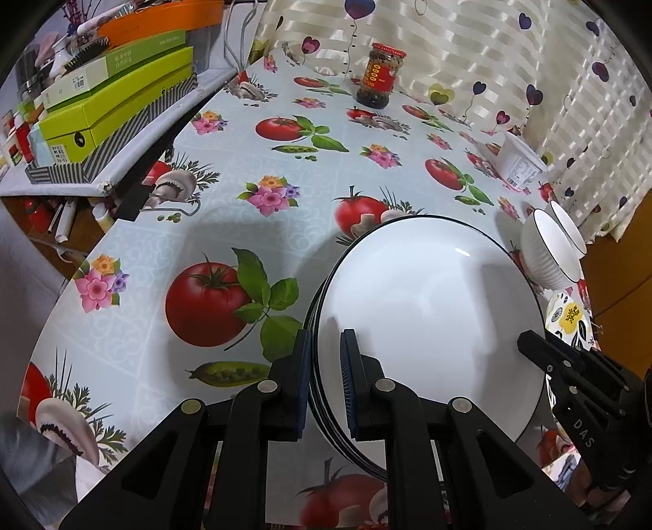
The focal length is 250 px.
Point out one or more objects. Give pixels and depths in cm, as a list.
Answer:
- printed tablecloth [245, 171]: 24.5 cm

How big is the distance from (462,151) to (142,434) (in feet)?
2.01

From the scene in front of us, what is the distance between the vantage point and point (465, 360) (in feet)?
0.52

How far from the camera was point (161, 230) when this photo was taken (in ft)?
0.63

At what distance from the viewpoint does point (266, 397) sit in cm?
7.0

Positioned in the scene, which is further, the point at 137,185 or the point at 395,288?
the point at 137,185

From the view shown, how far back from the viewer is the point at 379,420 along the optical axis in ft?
0.21

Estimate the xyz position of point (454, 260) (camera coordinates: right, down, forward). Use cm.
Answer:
(10.2, -1.0, 17.7)

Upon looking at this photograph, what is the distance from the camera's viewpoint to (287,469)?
126mm

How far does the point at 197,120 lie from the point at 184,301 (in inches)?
10.37

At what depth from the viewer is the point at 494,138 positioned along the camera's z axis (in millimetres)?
529

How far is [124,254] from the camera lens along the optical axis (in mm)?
172

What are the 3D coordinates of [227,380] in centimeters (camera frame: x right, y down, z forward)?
(-6.5, 7.2, 14.9)

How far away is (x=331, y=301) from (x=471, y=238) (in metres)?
0.12

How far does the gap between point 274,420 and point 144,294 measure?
0.16 meters

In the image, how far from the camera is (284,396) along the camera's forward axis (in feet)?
0.24

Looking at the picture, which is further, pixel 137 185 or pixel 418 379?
pixel 137 185

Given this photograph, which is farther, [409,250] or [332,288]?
[409,250]
